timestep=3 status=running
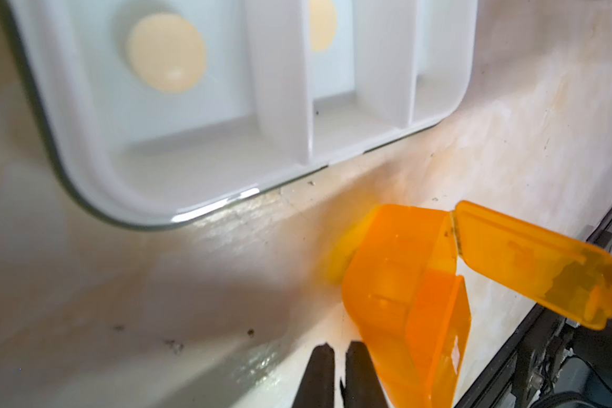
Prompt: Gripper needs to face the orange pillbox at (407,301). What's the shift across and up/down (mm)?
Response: 18 mm right / 20 mm up

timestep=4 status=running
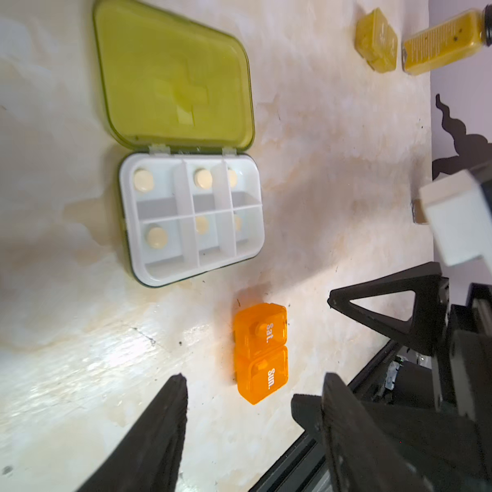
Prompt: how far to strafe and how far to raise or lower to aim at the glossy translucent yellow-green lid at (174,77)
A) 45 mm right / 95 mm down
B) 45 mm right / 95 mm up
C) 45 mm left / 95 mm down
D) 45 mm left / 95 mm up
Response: D

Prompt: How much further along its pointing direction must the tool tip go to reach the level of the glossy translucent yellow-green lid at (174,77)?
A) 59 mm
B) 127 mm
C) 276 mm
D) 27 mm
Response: B

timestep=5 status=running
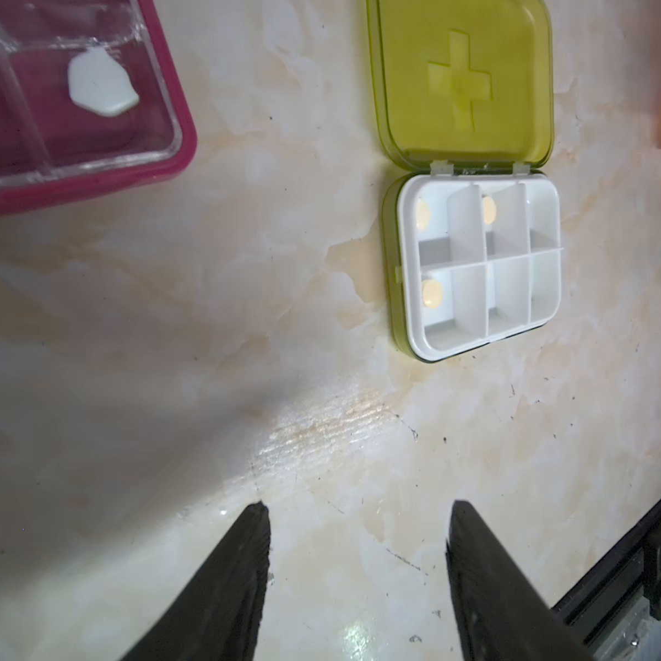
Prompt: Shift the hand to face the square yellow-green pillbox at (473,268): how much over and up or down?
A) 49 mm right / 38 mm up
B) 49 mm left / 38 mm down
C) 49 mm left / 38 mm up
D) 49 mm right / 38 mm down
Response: A

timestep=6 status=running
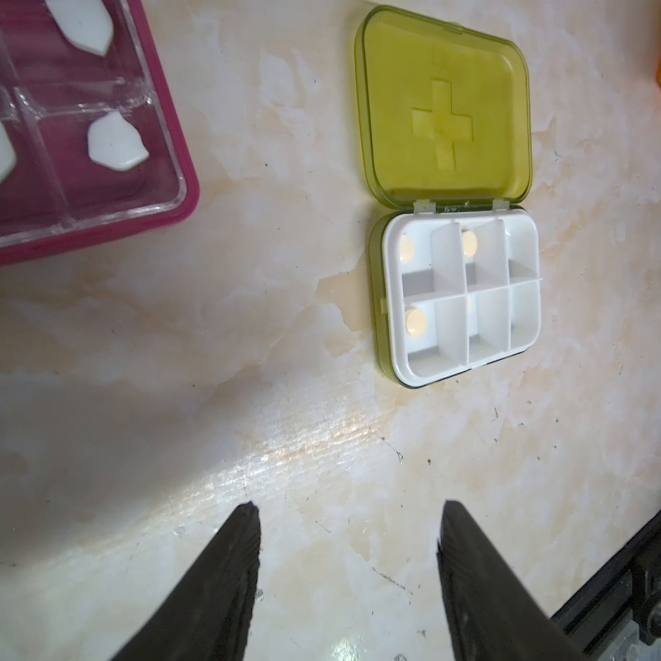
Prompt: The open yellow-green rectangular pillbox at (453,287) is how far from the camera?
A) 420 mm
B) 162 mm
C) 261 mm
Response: B

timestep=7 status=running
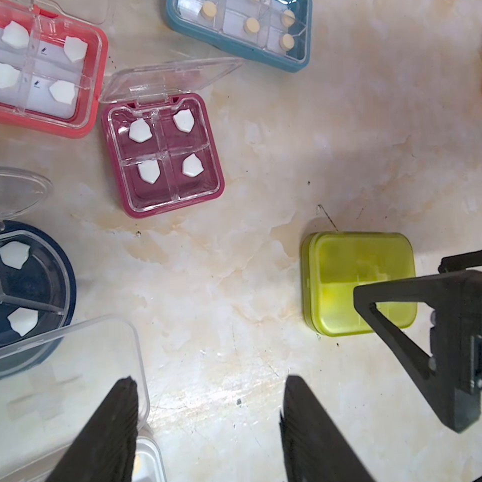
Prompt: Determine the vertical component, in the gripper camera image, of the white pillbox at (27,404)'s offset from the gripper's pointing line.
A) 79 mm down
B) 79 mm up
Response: A

